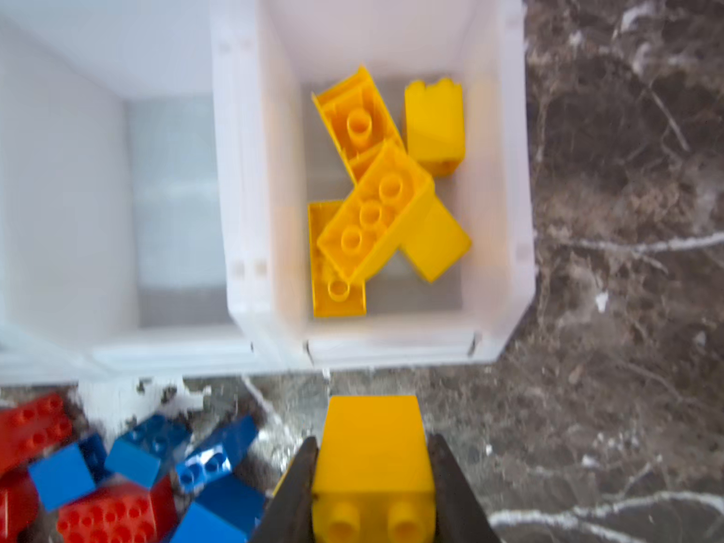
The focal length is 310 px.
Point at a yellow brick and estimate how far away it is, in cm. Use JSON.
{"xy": [374, 479], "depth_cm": 7.6}
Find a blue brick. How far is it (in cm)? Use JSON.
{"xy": [220, 452], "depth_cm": 18.0}
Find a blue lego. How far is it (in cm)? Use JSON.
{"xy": [150, 448], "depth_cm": 19.0}
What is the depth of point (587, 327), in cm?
20.7
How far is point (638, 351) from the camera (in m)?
0.207
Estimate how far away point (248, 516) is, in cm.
19.8
